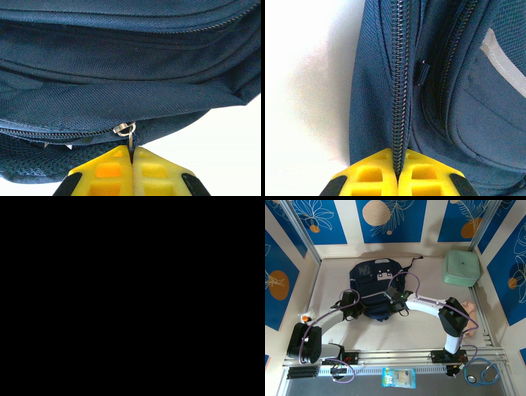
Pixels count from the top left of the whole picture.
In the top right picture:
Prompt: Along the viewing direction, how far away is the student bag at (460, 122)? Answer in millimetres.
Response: 116 mm

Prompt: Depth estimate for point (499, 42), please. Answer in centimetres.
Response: 10.1 cm

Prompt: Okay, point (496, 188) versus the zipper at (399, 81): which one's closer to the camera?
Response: The zipper at (399, 81)

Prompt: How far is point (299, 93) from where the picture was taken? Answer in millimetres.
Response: 87 mm

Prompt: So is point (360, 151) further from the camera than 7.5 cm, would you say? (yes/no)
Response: Yes

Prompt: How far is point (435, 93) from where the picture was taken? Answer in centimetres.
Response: 10.7 cm

